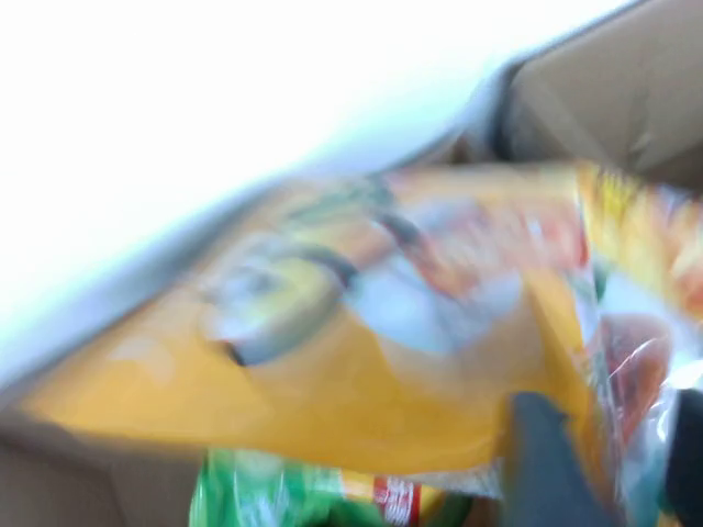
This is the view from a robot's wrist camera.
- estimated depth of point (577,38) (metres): 0.368
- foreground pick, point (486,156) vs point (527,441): point (527,441)
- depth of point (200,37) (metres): 0.250
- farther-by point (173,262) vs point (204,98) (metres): 0.078
